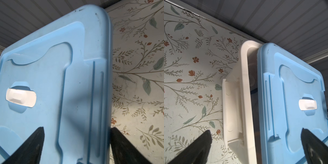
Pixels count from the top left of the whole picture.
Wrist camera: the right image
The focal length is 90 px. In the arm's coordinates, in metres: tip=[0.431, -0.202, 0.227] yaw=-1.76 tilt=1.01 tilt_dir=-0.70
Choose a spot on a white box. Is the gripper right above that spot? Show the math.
White box: pixel (245, 90)
Spot straight below the gripper: (207, 126)
Error right in the picture ≈ 0.009 m
Error up in the picture ≈ 0.054 m
Picture right, in the arm's axes = (cos(yaw), sin(yaw)) = (cos(-1.76), sin(-1.76)) = (-0.188, -0.982)
Picture up, in the arm's axes = (-sin(yaw), cos(yaw)) = (0.982, -0.188)
Move = error right × picture right + error up × picture up = 0.009 × (-0.188, -0.982) + 0.054 × (0.982, -0.188) = (0.051, -0.019) m
New position = tip + move = (0.431, -0.202) + (0.051, -0.019) = (0.482, -0.221) m
Distance to move = √(0.051² + (-0.019)²) = 0.054 m
Lined up (within 0.02 m)? 0.054 ≥ 0.02, so no
